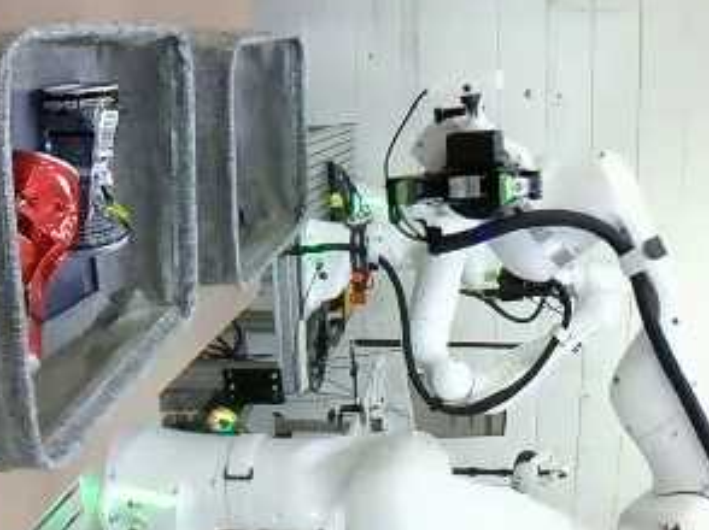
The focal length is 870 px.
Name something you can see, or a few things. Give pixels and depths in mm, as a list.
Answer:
- red can (42, 213): 484 mm

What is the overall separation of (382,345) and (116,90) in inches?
76.34

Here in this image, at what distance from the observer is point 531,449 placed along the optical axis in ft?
11.409

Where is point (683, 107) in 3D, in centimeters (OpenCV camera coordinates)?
(125.6, -61.9, 316.2)

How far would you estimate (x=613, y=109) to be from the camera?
3203 millimetres

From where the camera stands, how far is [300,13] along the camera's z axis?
3.286m

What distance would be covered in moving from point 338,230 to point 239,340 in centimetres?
44.3

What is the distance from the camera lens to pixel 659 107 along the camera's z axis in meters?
3.178

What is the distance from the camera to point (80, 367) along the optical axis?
547 millimetres

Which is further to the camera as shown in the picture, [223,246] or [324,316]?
[324,316]

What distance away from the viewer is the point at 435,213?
0.899 metres

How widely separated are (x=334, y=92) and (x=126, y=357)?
285.7 cm

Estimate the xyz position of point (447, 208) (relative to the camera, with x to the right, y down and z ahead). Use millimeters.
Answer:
(94, -58, 885)

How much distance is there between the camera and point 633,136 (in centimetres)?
321.4

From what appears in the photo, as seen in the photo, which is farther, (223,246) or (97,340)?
(223,246)

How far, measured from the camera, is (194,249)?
2.154 ft

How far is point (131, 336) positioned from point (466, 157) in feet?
1.346

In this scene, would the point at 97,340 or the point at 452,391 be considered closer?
the point at 97,340
